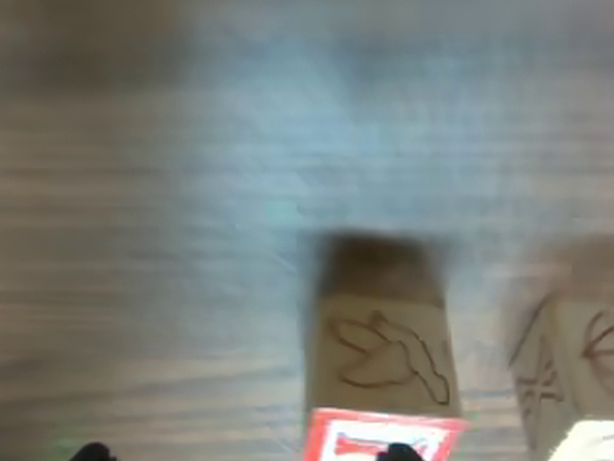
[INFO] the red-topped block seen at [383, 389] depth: 12.2 cm
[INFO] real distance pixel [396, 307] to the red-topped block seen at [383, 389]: 2.2 cm
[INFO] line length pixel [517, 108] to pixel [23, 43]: 8.1 cm
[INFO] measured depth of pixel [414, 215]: 12.3 cm
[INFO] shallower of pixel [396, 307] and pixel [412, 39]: Pixel [412, 39]
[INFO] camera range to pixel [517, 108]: 10.6 cm
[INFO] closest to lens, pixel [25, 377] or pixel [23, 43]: Pixel [23, 43]
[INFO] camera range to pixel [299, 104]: 10.6 cm
